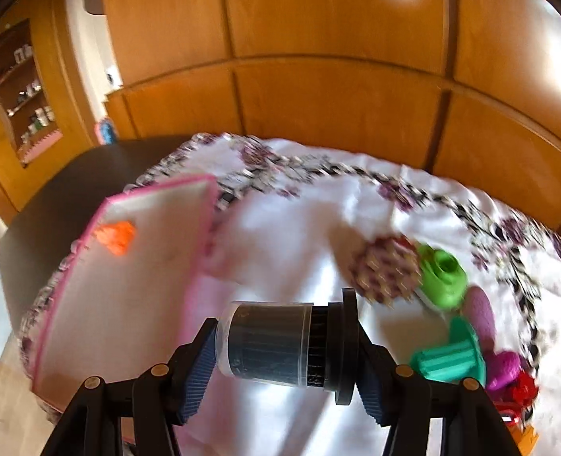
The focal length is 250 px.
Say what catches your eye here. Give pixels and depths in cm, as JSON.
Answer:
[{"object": "purple studded disc", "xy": [386, 272], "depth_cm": 18.3}, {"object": "teal flanged spool", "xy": [451, 363], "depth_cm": 12.5}]

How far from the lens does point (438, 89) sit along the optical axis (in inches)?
11.17

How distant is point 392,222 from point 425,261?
0.083 meters

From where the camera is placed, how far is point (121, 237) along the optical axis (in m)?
0.257

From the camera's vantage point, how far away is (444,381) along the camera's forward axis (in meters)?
0.127

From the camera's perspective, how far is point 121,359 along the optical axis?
6.44 inches

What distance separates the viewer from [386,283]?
0.606ft

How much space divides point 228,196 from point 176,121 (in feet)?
1.206

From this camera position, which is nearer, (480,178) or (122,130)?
(480,178)

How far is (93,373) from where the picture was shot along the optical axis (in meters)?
0.150

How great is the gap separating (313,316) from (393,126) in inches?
15.32

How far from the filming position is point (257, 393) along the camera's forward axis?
147mm

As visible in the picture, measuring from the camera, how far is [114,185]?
1.335 feet

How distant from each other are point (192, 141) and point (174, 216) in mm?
244

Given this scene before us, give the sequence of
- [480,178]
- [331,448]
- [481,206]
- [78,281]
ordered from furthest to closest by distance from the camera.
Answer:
[480,178]
[481,206]
[78,281]
[331,448]

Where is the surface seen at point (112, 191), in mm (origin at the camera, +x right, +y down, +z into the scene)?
(-323, -81, 391)

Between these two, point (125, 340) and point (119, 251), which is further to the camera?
point (119, 251)

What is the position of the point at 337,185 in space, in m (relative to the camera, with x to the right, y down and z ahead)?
(0.075, -0.057, 0.316)
